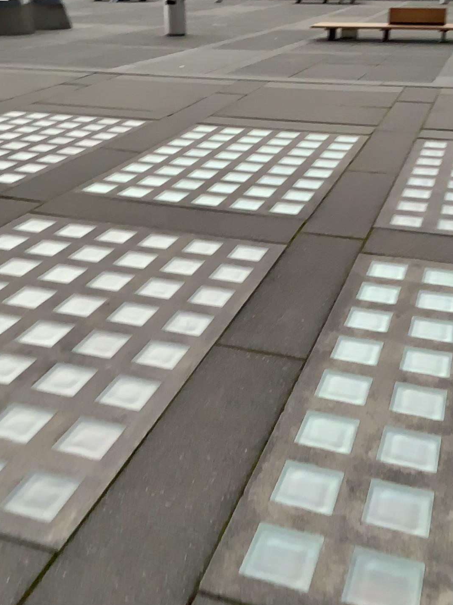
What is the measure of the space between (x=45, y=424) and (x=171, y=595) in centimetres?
85

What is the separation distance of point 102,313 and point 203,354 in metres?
0.59

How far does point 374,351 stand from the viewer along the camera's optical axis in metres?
2.74

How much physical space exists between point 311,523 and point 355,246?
79.4 inches

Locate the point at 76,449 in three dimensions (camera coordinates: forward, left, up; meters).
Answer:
(2.25, 0.48, -0.47)

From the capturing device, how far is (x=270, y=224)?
13.1 feet

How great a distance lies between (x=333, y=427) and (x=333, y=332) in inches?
25.3

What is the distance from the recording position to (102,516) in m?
1.98

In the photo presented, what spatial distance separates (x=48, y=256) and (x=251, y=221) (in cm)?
119

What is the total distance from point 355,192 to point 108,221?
5.33 feet

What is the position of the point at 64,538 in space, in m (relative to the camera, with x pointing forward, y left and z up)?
(1.91, 0.44, -0.64)

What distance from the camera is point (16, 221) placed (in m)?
4.13

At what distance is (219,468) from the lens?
2138 mm

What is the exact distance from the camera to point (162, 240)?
12.4ft

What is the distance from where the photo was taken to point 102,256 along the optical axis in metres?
3.62

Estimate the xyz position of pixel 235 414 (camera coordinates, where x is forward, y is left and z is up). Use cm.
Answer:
(237, -3, -39)

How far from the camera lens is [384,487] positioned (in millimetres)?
2048

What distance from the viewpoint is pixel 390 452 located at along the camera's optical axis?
218 centimetres
